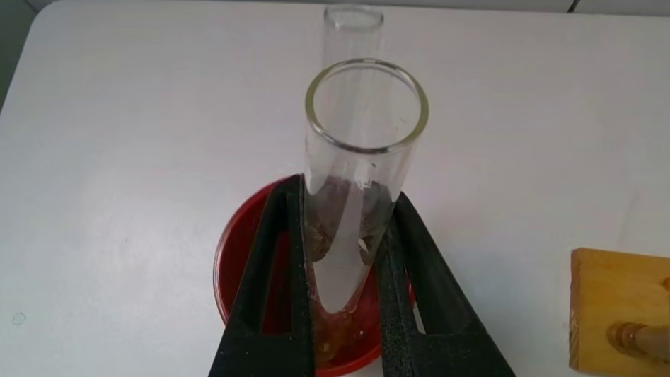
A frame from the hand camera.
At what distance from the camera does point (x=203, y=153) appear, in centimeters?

That's 30.4 centimeters.

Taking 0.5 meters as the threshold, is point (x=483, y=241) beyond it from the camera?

no

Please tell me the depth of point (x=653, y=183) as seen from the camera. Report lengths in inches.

The camera is 10.9 inches from point (x=653, y=183).

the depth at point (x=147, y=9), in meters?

Close to 0.347 meters.

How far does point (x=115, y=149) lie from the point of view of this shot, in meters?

Its depth is about 0.309 meters.

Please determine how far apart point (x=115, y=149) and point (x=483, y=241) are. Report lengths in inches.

approx 9.8 inches

